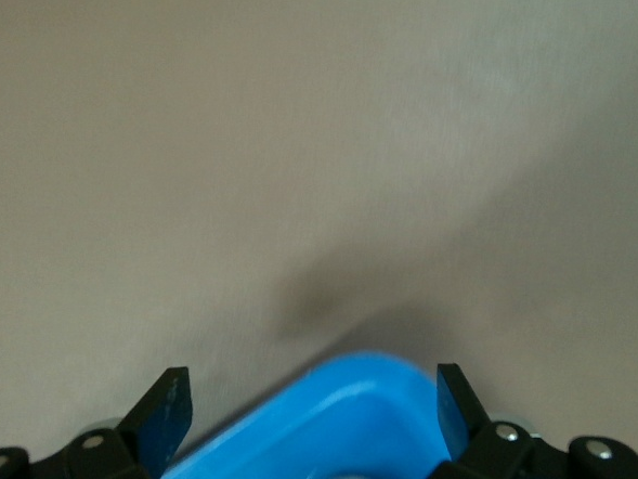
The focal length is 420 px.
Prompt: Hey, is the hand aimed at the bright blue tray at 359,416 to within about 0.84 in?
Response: No.

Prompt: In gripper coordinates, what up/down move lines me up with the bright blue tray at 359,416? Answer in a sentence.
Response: In the gripper's frame, the vertical correction needed to align with the bright blue tray at 359,416 is 0.032 m down.

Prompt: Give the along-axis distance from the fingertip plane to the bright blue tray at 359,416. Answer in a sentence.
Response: The axial distance from the jaws to the bright blue tray at 359,416 is 0.022 m.

